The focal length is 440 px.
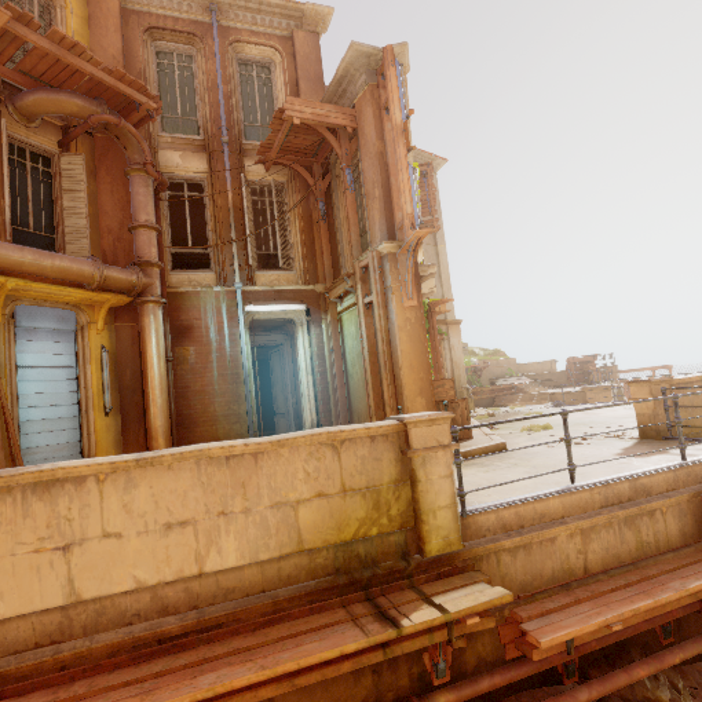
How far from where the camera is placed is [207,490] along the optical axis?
4094mm

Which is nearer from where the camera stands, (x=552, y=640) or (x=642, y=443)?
(x=552, y=640)

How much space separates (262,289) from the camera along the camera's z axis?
39.3 feet

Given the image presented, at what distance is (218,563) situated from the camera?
4.04m

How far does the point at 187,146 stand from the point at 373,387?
8445mm

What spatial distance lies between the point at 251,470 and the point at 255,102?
1256 centimetres

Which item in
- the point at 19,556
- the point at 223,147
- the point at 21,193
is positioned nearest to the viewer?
the point at 19,556

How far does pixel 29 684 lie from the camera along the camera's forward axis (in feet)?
11.0

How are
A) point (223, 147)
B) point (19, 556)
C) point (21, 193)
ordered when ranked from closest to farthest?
point (19, 556) → point (21, 193) → point (223, 147)

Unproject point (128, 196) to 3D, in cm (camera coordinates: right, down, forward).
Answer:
(-558, -387, 1105)

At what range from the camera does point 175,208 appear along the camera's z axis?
1523 cm

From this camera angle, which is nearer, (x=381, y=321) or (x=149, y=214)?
(x=381, y=321)

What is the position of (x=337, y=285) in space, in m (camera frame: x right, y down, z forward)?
(-0.35, -1.71, 11.62)

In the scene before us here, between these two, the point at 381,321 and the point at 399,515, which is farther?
the point at 381,321

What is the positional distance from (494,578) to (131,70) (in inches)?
557

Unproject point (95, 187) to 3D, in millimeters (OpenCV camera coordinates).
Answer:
(-6312, -4019, 10886)

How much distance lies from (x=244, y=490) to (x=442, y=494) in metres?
2.13

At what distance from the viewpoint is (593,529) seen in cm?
542

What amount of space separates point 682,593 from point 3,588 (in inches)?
260

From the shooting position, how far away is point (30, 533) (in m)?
3.59

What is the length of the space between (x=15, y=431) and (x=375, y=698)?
8.34 meters

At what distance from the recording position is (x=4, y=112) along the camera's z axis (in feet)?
31.2

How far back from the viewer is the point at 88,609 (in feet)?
12.0
